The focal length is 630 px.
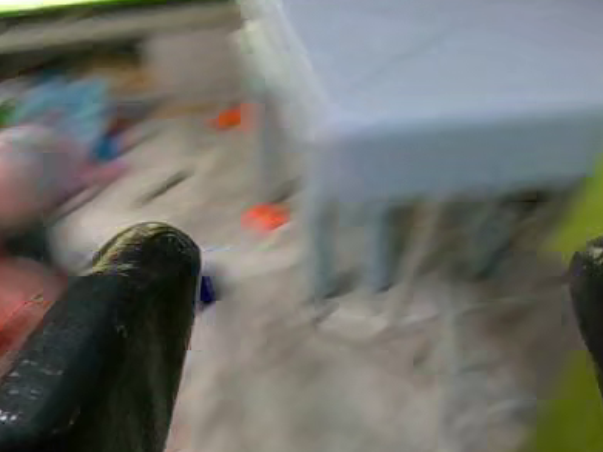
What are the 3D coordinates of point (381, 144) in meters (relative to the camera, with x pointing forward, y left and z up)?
(0.325, -0.042, 0.043)

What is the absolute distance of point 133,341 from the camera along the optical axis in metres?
0.07

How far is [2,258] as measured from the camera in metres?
0.38

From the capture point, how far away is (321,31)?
488mm

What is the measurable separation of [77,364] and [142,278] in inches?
0.71

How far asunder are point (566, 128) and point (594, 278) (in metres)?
0.27

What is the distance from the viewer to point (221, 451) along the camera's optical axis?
1059 mm

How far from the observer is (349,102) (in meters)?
0.36

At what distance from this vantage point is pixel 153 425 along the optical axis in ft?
0.26

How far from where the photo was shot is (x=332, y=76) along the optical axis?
396 mm

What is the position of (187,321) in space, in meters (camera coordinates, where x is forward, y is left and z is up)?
(0.095, 0.017, -0.014)

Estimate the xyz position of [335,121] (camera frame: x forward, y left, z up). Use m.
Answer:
(0.344, -0.019, 0.058)

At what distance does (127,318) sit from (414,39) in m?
0.43

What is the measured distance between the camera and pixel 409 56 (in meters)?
0.42

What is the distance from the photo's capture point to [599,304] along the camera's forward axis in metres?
0.09
